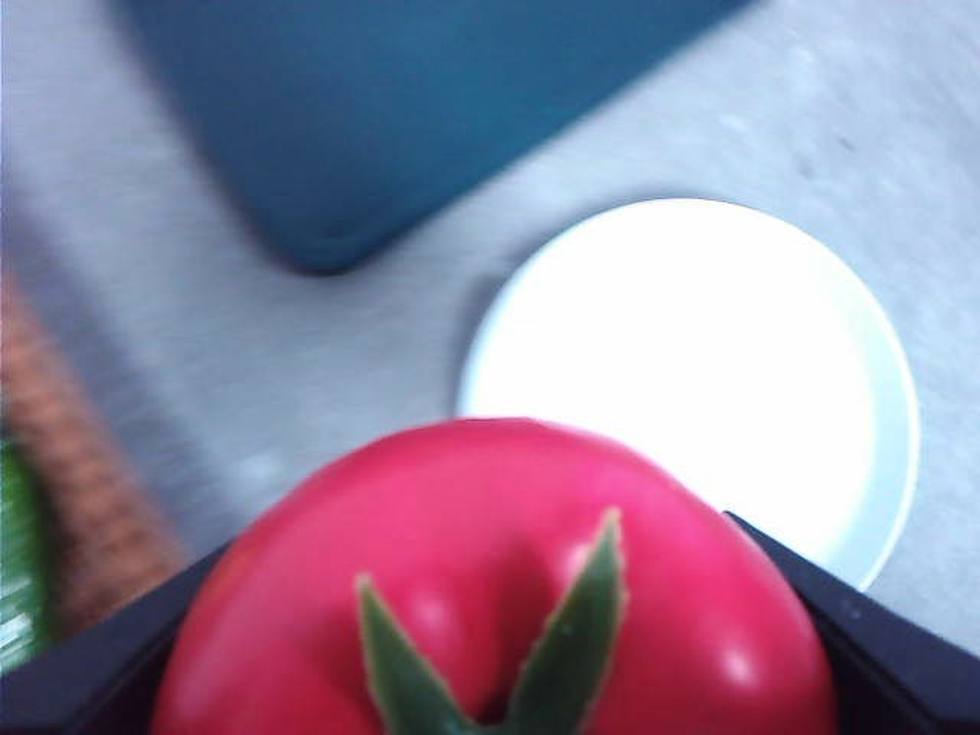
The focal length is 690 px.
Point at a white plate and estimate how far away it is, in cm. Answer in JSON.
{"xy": [705, 368], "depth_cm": 30.1}
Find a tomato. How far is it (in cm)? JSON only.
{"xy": [490, 588], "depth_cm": 7.5}
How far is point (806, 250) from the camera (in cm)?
29.5
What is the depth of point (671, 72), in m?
0.319
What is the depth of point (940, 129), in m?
0.331
